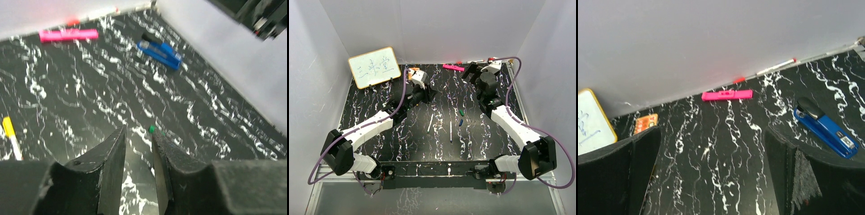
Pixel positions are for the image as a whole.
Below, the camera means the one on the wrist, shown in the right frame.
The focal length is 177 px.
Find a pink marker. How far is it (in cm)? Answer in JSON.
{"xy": [727, 95], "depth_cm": 53.7}
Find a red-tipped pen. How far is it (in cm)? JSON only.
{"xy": [775, 67], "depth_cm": 55.0}
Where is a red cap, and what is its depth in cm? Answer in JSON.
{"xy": [739, 80], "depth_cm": 57.2}
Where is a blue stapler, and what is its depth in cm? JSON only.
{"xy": [824, 127], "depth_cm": 35.5}
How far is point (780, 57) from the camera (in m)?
0.535
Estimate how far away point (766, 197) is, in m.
0.359
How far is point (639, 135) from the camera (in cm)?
11.1
